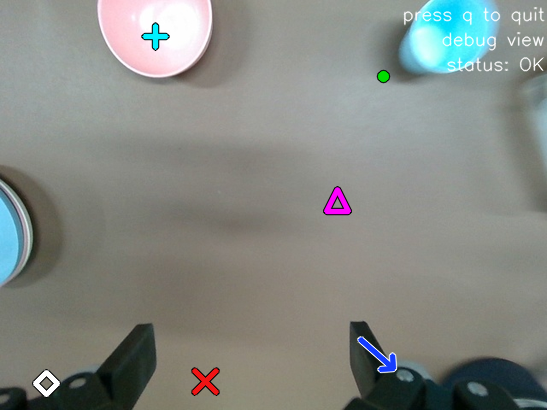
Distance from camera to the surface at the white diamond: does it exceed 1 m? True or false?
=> false
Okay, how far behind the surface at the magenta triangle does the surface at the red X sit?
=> 0.093 m
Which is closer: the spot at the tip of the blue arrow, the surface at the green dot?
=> the spot at the tip of the blue arrow
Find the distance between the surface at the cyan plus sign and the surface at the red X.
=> 0.532 m
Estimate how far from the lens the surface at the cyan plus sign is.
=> 0.424 m
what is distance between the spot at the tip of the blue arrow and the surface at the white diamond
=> 0.707 m
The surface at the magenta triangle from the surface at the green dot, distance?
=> 0.170 m
